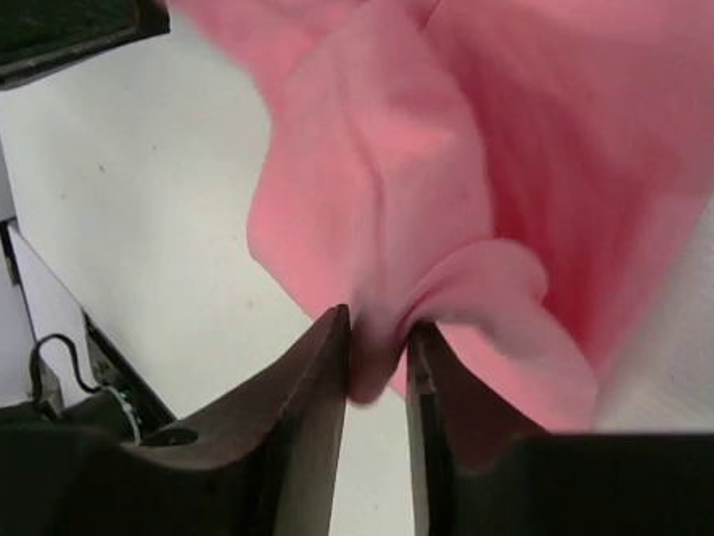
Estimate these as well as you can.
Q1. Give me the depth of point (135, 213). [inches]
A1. ~19.4 in.

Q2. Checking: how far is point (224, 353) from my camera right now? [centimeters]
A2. ~46.0 cm.

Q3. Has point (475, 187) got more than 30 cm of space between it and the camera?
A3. Nope.

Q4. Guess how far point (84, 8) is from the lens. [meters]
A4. ~0.193 m.

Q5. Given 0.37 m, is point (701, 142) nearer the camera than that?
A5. Yep.

